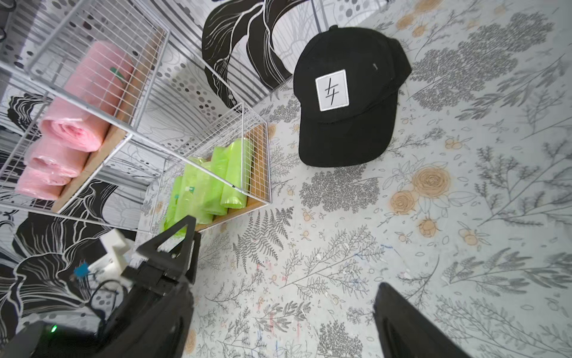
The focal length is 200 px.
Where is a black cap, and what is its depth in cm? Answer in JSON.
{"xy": [352, 71], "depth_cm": 29.8}
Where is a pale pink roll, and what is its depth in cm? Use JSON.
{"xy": [100, 77], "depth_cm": 24.0}
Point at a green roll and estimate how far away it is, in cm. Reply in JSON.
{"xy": [233, 199], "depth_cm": 39.3}
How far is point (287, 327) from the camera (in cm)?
29.8
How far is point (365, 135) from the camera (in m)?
0.310
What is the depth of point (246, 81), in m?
0.532
